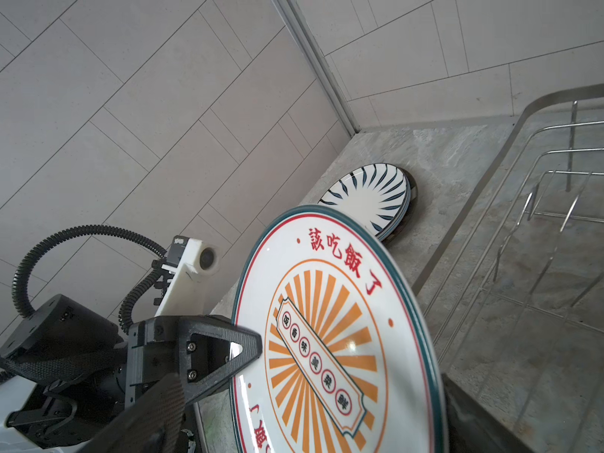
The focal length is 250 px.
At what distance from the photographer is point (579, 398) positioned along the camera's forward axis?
20.9cm

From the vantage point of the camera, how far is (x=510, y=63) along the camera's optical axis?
42.3 cm

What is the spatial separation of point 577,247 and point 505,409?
0.180m

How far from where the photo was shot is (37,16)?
1.485 ft

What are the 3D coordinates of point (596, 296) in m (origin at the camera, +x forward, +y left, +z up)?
(0.244, -0.283, -0.064)

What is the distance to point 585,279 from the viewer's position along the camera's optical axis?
257 millimetres

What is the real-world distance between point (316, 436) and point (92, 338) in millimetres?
221

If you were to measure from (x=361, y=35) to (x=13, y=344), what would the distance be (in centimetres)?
69.6

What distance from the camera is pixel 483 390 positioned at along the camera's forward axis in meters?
0.246

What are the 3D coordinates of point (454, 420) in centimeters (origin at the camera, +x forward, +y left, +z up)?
(7.4, -4.6, -5.5)

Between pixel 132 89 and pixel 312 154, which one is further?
pixel 312 154

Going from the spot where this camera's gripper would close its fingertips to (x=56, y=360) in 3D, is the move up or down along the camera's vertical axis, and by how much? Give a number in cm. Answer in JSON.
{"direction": "down", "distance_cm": 5.0}

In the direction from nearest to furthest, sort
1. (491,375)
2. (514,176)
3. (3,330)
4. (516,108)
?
1. (491,375)
2. (514,176)
3. (516,108)
4. (3,330)

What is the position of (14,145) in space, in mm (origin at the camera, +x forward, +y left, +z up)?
(462, 517, 136)

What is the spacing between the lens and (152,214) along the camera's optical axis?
0.589 m

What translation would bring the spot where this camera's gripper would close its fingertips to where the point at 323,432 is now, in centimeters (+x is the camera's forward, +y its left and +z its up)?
(4.2, -1.4, -4.9)

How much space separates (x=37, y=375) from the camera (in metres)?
0.205

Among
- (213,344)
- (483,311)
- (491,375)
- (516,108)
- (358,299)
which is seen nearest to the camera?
(358,299)

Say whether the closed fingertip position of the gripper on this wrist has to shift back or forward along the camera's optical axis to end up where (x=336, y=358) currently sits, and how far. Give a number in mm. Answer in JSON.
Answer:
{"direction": "forward", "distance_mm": 42}

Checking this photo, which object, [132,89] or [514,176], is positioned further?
[132,89]

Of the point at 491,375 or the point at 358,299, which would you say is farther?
the point at 491,375

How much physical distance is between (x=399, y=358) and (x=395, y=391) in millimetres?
13

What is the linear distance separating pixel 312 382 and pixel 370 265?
0.082 metres

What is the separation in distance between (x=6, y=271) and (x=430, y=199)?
2.647ft

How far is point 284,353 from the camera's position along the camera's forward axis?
0.565ft

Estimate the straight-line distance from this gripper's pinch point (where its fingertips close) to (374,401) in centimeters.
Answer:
3.9

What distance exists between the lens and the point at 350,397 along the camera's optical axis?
120 millimetres
